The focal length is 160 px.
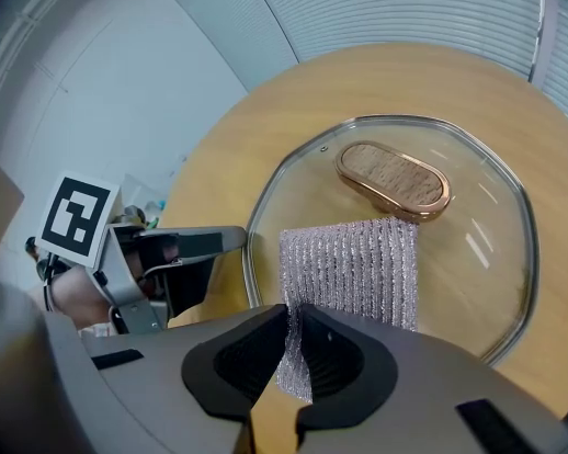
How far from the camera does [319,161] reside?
0.203 m

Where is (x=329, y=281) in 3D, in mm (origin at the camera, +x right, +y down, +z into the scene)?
(31, 38, 108)

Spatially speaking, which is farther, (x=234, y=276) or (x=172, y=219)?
(x=172, y=219)

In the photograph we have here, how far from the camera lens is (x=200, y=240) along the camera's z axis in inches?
5.56

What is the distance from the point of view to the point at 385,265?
96mm

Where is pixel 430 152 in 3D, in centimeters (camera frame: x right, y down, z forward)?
(16.0, -8.2, 13.5)

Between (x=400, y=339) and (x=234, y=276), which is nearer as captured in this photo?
(x=400, y=339)

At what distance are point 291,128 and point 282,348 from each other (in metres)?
0.315

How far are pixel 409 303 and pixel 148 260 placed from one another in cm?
19.7

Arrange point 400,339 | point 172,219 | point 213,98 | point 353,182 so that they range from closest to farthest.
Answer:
point 400,339, point 353,182, point 172,219, point 213,98

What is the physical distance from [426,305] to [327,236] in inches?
3.78

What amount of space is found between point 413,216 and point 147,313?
201 millimetres

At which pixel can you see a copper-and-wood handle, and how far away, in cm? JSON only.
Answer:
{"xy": [393, 180], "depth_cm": 7.7}

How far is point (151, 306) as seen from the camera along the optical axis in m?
0.113

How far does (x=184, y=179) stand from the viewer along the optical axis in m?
0.424

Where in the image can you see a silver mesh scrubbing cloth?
(352, 270)

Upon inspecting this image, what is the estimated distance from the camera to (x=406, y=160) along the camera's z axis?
7.8 cm

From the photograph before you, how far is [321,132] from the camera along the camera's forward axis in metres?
0.231

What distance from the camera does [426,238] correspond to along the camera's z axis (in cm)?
11.2
